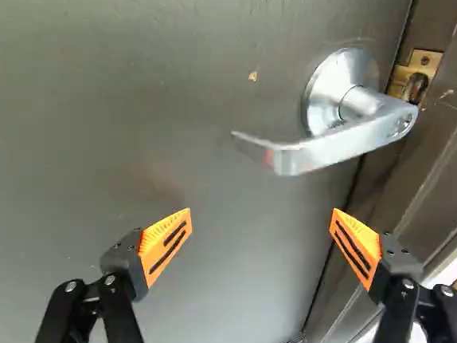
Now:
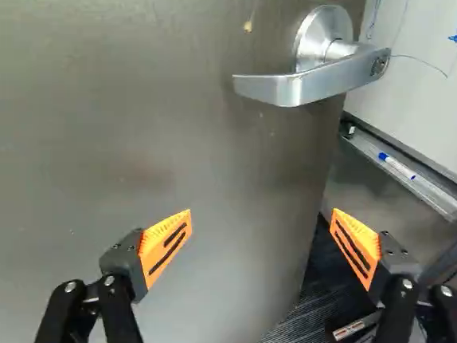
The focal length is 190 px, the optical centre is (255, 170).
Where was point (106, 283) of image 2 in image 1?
on the gripper
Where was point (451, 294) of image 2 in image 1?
on the gripper
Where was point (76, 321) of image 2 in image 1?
on the gripper
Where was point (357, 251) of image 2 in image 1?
on the gripper
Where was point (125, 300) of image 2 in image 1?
on the gripper
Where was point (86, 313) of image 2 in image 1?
on the gripper
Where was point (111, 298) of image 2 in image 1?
on the gripper
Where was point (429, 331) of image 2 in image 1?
on the gripper
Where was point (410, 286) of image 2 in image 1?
on the gripper
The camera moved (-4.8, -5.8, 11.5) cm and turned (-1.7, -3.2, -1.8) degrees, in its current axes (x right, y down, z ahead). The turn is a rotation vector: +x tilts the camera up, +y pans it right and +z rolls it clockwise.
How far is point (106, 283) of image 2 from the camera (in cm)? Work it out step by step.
Match in image 1: it moves with the camera, so can't triangulate
Estimated depth ≈ 9.9 cm
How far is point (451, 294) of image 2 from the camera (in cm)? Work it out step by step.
Match in image 1: it moves with the camera, so can't triangulate
Estimated depth ≈ 9.5 cm
